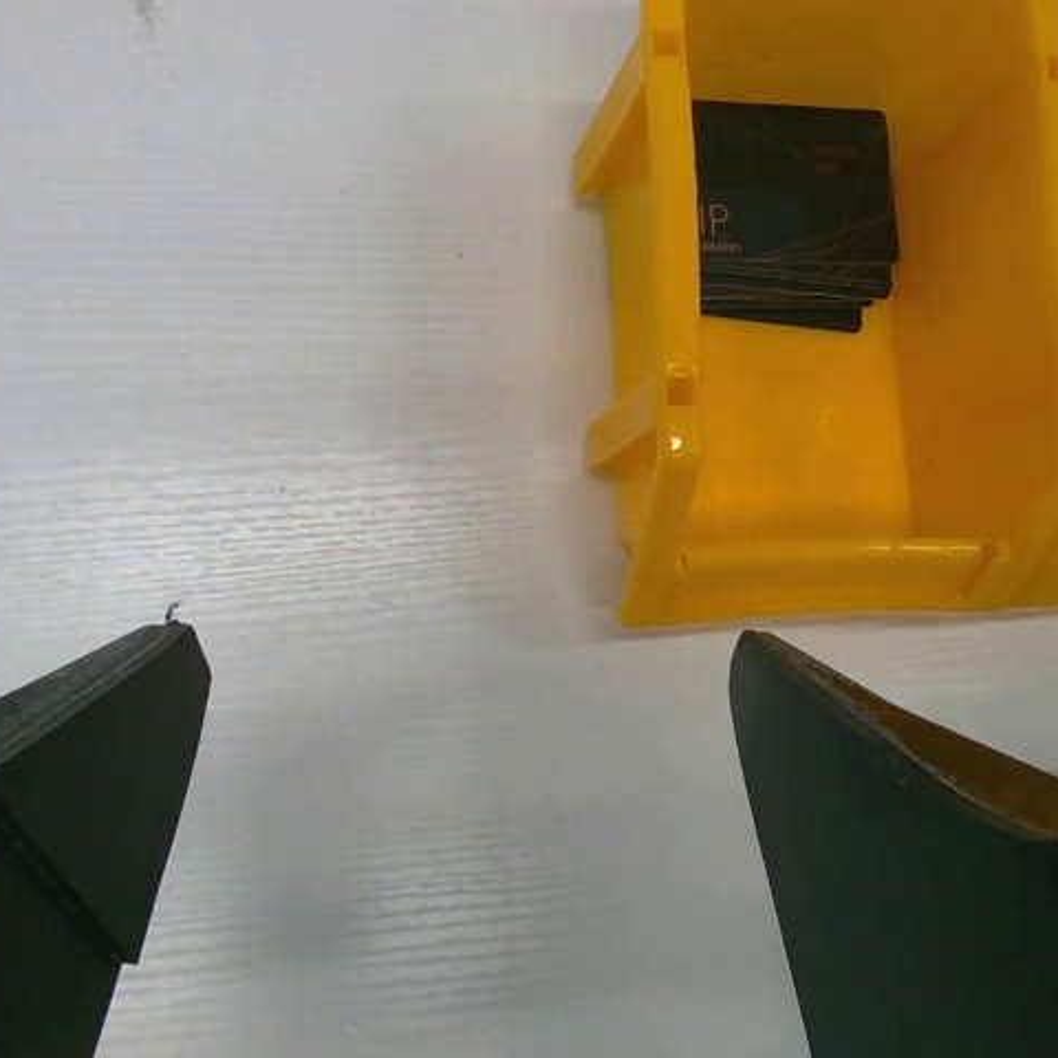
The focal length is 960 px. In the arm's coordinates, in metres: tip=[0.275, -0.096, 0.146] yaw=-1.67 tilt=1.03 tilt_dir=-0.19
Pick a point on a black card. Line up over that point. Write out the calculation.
Black card: at (792, 208)
Spot straight below the gripper: (410, 656)
Gap right in the picture: about 0.118 m
Gap up in the picture: about 0.144 m
Picture right, in the arm's axes = (cos(yaw), sin(yaw)) = (cos(-1.67), sin(-1.67)) = (-0.099, -0.995)
Picture up, in the arm's axes = (-sin(yaw), cos(yaw)) = (0.995, -0.099)
Move = gap right * picture right + gap up * picture up = 0.118 * (-0.099, -0.995) + 0.144 * (0.995, -0.099) = (0.132, -0.132) m
Target = tip + move = (0.275, -0.096) + (0.132, -0.132) = (0.407, -0.228) m
Length of the move = sqrt(0.132^2 + (-0.132)^2) = 0.187 m
Lined up before moving (within 0.02 m)? 0.187 >= 0.02, so no
